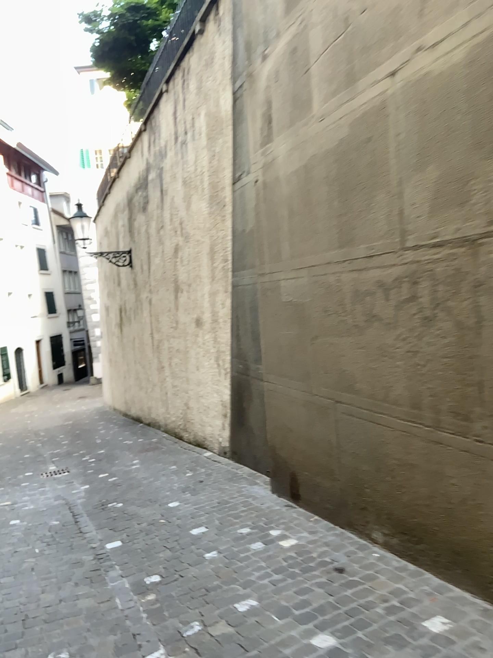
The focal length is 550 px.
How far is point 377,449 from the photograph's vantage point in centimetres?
320

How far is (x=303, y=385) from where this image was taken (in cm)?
402

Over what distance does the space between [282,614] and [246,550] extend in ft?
2.71

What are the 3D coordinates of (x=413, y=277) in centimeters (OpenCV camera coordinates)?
(85, -22, 278)

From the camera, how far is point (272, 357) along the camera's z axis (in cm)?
455

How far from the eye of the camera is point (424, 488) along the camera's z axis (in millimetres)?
2842

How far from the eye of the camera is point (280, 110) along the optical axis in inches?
157

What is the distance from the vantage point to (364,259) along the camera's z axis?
10.4ft

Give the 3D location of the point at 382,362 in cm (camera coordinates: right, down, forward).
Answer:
(77, 23, 309)

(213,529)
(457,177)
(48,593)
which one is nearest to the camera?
(457,177)

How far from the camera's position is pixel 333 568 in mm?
2975

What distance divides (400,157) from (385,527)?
2.06 m

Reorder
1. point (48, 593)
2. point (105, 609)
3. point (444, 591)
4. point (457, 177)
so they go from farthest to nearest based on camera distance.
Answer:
point (48, 593) > point (105, 609) > point (444, 591) > point (457, 177)

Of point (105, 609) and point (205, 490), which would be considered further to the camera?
point (205, 490)

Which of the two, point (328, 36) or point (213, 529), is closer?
point (328, 36)

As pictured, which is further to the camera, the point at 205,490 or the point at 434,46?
the point at 205,490

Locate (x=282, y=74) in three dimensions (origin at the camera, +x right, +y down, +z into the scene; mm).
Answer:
(263, -1754, 3908)

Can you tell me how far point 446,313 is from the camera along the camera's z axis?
258 cm

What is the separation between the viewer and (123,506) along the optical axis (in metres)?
4.75

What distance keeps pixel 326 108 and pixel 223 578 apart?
9.29 feet

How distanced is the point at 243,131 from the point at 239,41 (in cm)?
77

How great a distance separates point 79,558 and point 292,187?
2.92 metres

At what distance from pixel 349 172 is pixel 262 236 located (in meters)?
1.42
